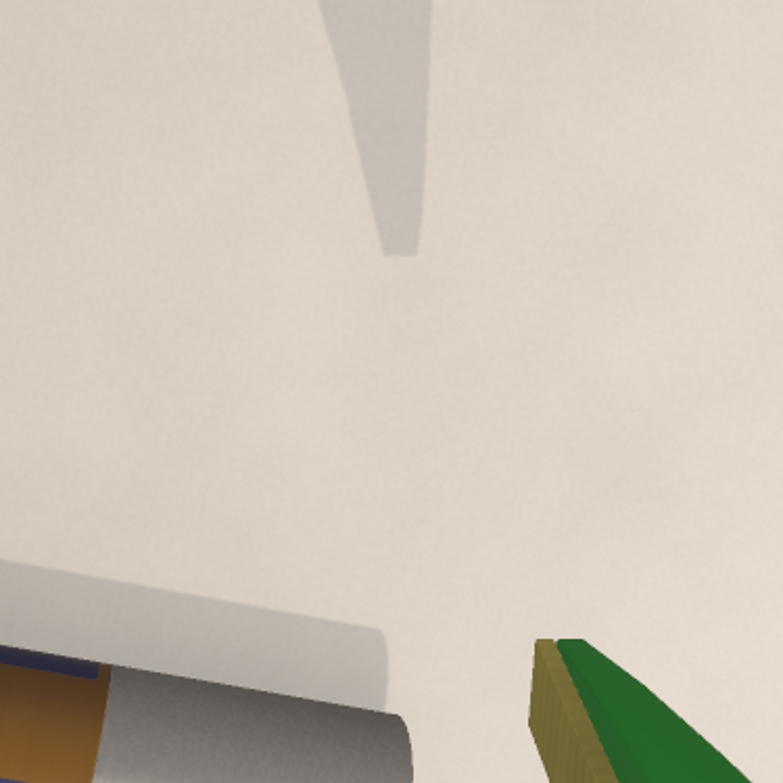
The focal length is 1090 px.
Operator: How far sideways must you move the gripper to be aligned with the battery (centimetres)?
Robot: 1.0 centimetres to the left
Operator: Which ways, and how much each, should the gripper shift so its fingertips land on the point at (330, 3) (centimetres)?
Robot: 1.1 centimetres to the right, 6.3 centimetres up, 5.0 centimetres forward
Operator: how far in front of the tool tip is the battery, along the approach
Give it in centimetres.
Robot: 2.8 centimetres
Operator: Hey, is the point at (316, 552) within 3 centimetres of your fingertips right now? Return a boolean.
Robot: false
